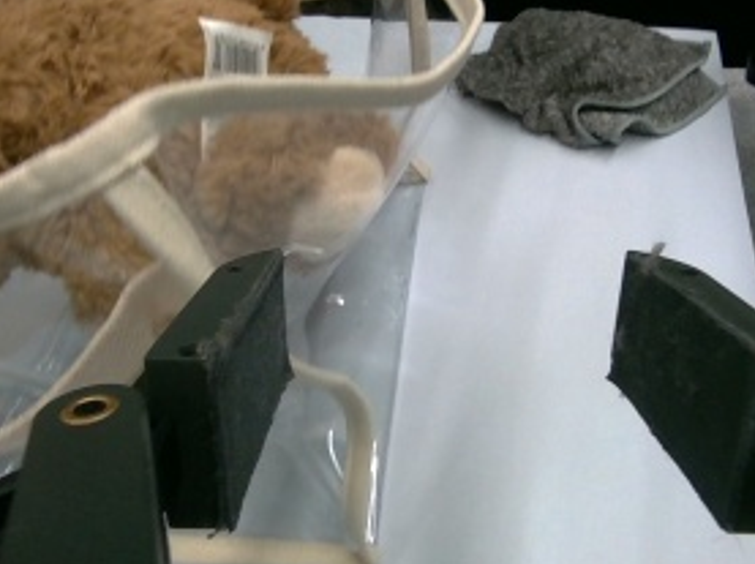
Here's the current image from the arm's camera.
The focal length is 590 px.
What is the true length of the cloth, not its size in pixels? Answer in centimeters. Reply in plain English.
Physically, the cloth is about 15.9 centimeters in length.
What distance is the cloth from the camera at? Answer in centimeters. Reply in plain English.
As far as I can tell, the cloth is 41.9 centimeters from the camera.
